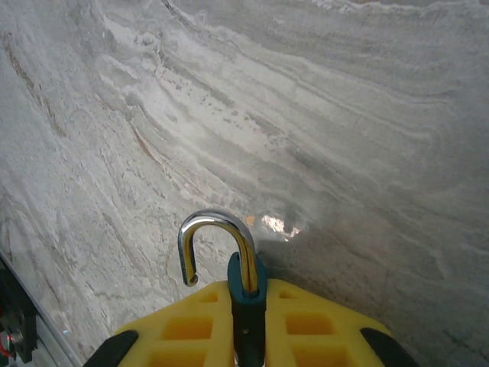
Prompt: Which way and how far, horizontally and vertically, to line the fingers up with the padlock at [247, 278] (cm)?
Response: Left 0.1 centimeters, up 1.2 centimeters

